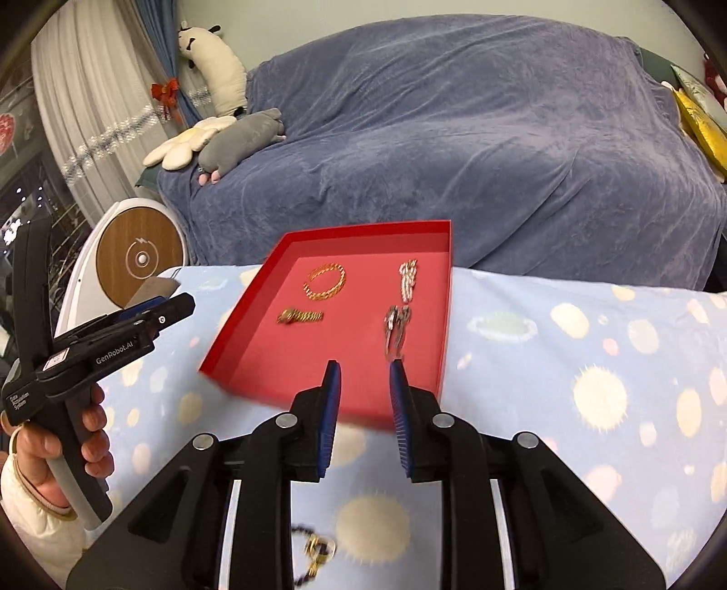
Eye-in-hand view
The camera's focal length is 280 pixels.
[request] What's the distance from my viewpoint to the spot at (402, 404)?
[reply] Measured from the camera, the spot at (402, 404) is 8.8 cm away.
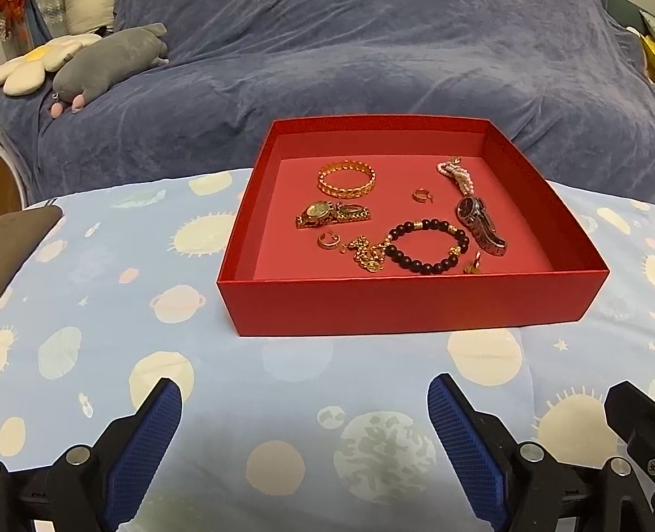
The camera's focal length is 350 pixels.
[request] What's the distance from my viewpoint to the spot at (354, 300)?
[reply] Measured from the camera, the spot at (354, 300) is 18.7 cm away.
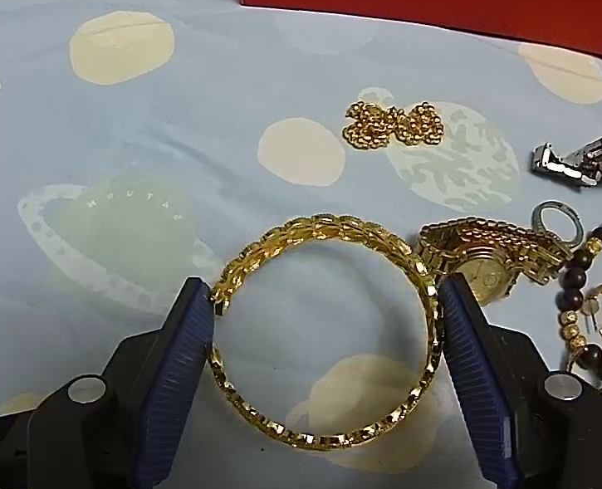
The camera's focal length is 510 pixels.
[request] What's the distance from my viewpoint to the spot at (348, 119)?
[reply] Measured from the camera, the spot at (348, 119) is 18.0 cm away.
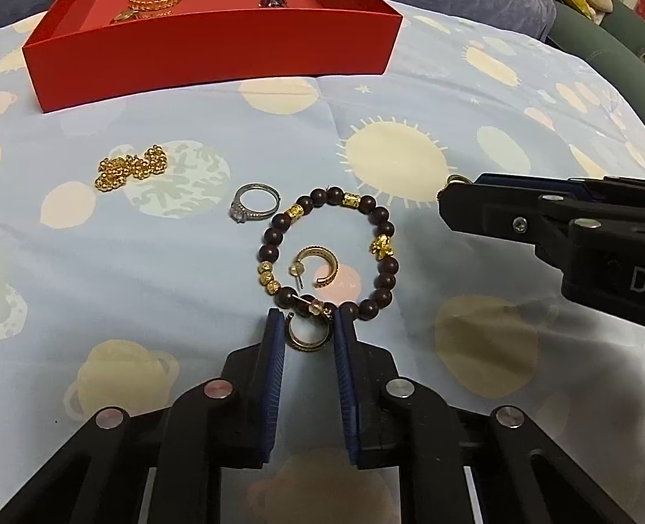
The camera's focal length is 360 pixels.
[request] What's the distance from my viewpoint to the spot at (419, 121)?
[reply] Measured from the camera, the spot at (419, 121) is 21.3 cm away.
